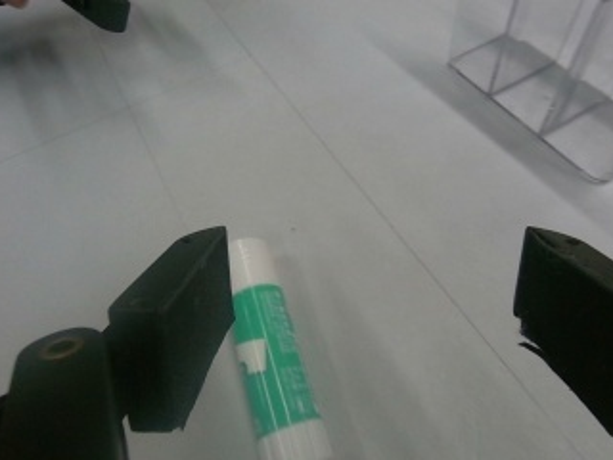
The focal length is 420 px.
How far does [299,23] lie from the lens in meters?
0.316

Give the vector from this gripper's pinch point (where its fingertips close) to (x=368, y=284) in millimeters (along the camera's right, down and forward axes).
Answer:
(13, 17, 84)

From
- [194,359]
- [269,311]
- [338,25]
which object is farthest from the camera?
[338,25]

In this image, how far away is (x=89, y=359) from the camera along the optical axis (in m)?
0.063

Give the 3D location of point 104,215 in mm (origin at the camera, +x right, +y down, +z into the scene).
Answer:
(-112, -8, 240)

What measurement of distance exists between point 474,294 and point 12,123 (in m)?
0.311

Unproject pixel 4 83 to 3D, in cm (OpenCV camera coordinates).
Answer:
(-21.8, -10.6, 31.6)

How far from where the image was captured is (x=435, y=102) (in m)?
0.253

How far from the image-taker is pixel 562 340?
8.1 cm

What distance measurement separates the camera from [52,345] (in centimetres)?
6.7

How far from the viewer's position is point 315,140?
249mm

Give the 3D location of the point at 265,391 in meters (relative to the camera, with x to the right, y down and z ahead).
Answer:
(-0.015, 0.059, 0.152)

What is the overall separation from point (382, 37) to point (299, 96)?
0.081 m

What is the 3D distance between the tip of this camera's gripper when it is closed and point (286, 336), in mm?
68

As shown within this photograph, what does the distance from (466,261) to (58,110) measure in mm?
282

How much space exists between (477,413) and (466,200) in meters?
0.104

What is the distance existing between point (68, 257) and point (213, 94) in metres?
0.135

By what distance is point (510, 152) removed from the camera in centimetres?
22.6

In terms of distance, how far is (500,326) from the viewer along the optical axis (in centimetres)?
17.6

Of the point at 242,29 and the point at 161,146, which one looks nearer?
the point at 161,146

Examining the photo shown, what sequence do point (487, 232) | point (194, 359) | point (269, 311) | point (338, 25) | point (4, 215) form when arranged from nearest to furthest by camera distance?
point (194, 359)
point (269, 311)
point (487, 232)
point (4, 215)
point (338, 25)

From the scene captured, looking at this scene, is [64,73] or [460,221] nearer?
[460,221]

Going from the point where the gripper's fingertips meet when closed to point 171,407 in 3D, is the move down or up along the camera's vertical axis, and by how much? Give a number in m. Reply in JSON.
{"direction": "down", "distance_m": 0.021}

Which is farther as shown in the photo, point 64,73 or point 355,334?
point 64,73

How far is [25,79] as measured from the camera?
1.037ft

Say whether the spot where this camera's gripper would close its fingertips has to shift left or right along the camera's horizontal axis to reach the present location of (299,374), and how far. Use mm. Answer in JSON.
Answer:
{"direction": "left", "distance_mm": 19}

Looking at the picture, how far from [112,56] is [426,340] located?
0.989ft
